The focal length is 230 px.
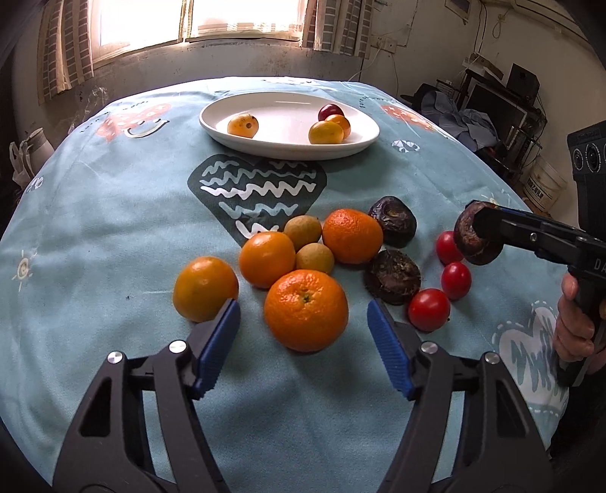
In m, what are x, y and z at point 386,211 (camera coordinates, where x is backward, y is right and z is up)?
(-0.195, 0.073, 0.025)

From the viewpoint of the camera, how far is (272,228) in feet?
0.617

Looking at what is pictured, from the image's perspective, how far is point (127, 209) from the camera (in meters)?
0.170

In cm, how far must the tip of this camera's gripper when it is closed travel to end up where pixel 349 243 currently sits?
5.1

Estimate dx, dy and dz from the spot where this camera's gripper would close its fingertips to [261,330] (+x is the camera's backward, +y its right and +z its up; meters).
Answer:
(0.000, -0.024, -0.019)

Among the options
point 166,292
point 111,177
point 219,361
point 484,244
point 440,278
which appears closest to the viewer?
point 219,361

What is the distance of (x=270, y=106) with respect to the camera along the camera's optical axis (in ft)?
1.186

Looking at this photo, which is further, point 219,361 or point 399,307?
point 399,307

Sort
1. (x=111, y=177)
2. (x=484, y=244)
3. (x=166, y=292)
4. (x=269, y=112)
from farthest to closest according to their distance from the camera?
(x=269, y=112)
(x=111, y=177)
(x=166, y=292)
(x=484, y=244)

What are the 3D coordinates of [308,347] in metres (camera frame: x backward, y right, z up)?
(-0.110, 0.003, -0.055)

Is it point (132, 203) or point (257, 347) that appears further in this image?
point (132, 203)

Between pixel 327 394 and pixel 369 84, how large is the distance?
4.603 ft

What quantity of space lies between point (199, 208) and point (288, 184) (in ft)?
0.280

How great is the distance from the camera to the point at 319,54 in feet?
2.950

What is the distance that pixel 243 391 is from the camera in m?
0.105

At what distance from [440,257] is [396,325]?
0.439ft

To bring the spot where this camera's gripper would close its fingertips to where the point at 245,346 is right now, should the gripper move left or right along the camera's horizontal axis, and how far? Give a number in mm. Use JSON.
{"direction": "left", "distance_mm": 33}

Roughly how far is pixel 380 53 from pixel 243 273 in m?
1.415

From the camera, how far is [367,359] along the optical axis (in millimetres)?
126

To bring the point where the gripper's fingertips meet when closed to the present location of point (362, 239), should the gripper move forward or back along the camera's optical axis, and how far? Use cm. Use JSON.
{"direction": "forward", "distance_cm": 2.4}

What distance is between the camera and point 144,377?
55 mm

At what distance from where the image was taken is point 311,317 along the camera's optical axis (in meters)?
0.107

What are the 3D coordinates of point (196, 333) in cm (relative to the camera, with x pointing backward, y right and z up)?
(-8.1, -4.2, -3.7)

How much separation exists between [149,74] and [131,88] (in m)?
0.111

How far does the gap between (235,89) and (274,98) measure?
0.131 meters

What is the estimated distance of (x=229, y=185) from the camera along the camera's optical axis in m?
0.212

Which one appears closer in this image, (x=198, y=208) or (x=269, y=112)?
(x=198, y=208)
